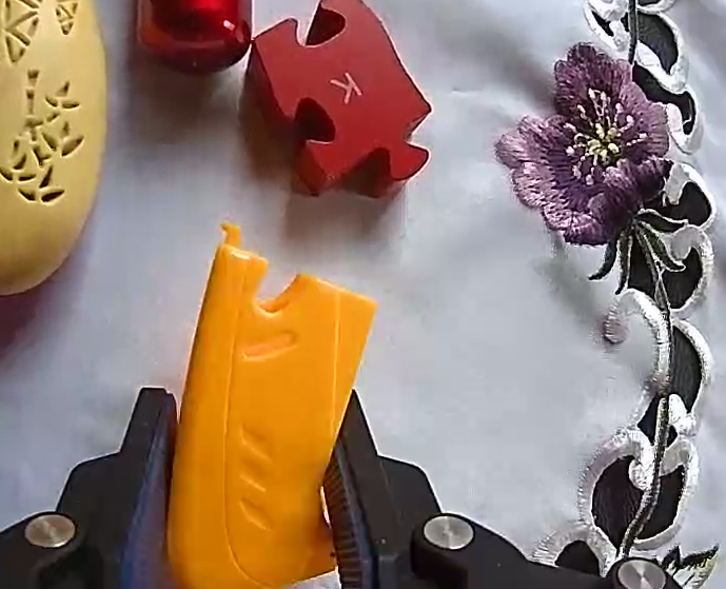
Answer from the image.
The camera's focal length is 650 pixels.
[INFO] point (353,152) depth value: 13.6 centimetres
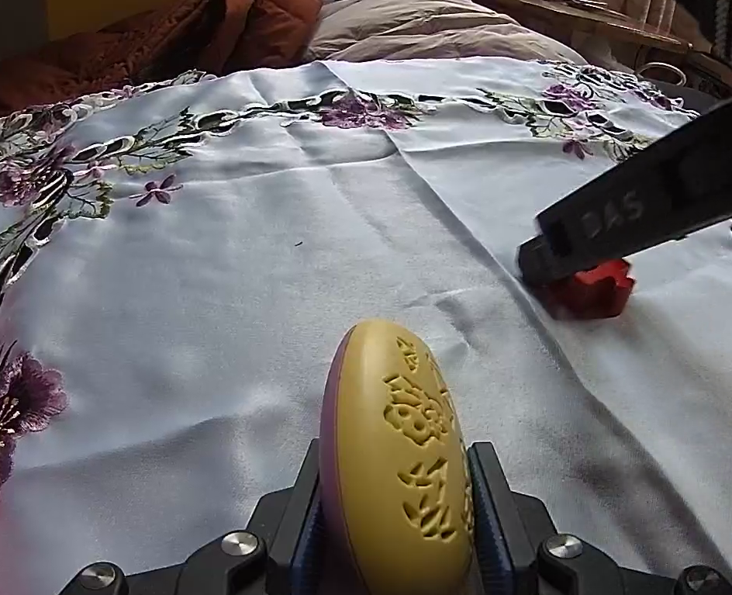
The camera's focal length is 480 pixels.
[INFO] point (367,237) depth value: 20.2 centimetres
